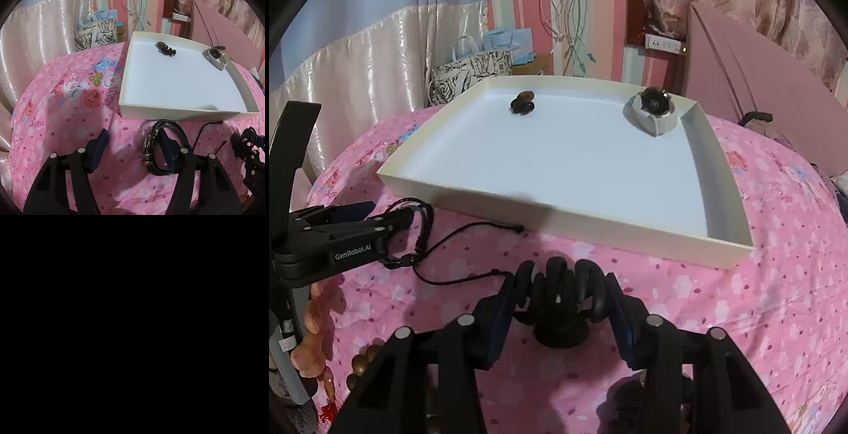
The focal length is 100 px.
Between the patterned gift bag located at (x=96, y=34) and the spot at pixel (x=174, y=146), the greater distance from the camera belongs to the patterned gift bag located at (x=96, y=34).
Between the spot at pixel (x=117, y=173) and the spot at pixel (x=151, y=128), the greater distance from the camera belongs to the spot at pixel (x=151, y=128).
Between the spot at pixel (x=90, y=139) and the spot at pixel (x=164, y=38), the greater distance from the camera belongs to the spot at pixel (x=164, y=38).
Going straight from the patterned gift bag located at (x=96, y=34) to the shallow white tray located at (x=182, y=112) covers 45.6 centimetres.
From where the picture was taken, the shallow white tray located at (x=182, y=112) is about 10.8 centimetres away.
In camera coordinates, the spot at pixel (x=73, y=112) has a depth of 11.5 centimetres.
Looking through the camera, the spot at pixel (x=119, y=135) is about 11.7 centimetres away.
